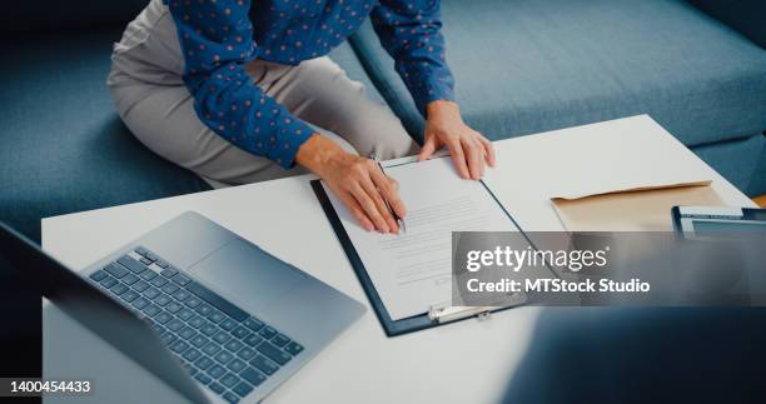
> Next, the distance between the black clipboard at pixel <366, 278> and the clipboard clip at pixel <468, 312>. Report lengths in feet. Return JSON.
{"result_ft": 0.5}
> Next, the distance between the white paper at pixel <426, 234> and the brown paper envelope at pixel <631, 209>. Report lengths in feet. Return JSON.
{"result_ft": 1.0}
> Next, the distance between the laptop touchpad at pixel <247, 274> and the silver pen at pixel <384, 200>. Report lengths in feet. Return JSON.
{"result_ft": 0.8}
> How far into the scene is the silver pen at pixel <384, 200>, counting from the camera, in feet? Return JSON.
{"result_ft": 4.5}
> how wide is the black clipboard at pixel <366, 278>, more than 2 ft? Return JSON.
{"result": false}
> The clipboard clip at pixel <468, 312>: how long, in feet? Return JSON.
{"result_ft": 0.4}
